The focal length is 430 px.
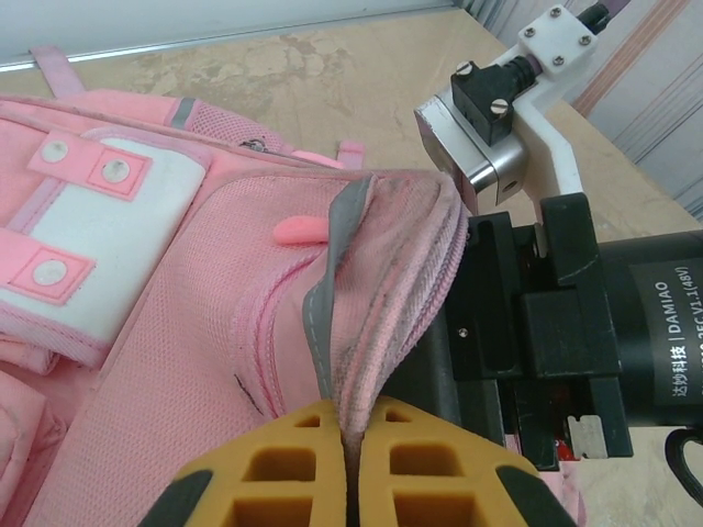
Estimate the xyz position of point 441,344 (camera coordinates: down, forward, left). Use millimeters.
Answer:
(21, 109, -24)

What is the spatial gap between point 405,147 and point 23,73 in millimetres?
374

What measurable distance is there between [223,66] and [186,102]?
17.7cm

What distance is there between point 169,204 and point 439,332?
0.533ft

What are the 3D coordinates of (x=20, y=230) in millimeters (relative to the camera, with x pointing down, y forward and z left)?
(-14, 197, 152)

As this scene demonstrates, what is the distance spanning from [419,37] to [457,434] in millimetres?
639

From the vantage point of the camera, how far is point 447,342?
0.111 meters

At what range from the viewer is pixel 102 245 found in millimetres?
202

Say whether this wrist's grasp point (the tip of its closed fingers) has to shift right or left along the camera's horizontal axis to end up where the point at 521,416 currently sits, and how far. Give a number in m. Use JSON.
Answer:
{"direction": "right", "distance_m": 0.046}

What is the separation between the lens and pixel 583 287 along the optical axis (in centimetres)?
9.8

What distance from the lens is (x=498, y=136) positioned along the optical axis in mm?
143

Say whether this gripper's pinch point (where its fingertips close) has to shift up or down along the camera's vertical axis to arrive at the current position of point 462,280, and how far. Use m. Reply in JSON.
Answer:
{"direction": "up", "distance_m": 0.029}

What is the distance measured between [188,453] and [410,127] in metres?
0.426

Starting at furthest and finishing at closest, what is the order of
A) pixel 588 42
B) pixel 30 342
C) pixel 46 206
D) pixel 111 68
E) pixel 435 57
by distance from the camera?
pixel 435 57 > pixel 111 68 > pixel 46 206 > pixel 30 342 > pixel 588 42

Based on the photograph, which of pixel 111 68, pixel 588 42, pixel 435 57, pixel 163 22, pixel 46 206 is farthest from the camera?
pixel 435 57

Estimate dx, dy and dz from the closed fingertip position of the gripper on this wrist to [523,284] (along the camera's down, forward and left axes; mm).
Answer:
(-28, 22, -47)

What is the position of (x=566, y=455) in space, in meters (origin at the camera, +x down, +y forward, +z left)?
(0.051, 0.111, -0.058)

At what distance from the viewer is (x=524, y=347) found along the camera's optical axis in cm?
10.3

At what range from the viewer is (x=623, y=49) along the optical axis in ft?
1.952

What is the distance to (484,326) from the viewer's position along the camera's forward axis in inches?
4.31

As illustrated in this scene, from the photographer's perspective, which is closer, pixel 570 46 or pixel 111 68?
pixel 570 46

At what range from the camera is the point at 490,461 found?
65mm

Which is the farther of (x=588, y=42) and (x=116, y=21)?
(x=116, y=21)

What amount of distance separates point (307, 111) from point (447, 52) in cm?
27.2

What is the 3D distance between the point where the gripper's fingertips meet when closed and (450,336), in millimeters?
35

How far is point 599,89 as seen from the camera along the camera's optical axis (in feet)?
2.093

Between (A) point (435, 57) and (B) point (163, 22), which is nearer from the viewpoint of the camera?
(B) point (163, 22)
